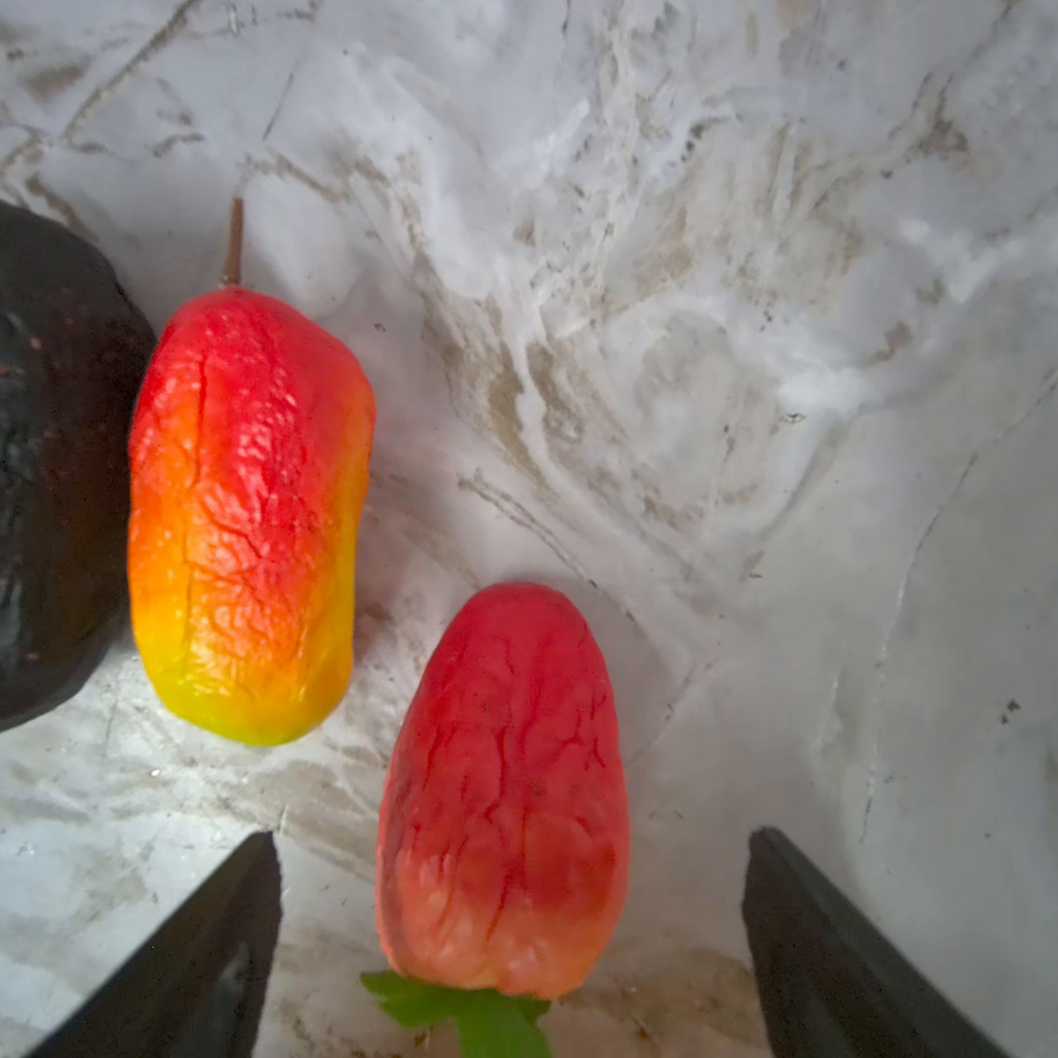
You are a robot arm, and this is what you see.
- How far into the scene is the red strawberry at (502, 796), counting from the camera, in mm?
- The red strawberry at (502, 796) sits about 107 millimeters away.
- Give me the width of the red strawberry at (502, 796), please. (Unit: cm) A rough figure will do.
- Somewhere near 5 centimeters.
